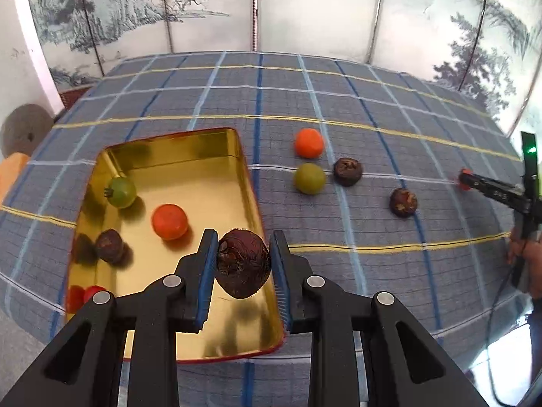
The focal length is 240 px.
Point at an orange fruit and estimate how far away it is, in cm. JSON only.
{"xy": [169, 220], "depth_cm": 21.6}
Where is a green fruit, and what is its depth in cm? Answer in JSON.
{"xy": [309, 178], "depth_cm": 25.0}
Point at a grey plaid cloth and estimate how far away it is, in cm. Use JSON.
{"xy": [318, 96], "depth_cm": 42.2}
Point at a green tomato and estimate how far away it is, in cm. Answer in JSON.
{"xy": [121, 191], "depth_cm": 23.9}
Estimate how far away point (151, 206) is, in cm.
26.0
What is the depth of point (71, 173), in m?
0.299
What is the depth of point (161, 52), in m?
1.089
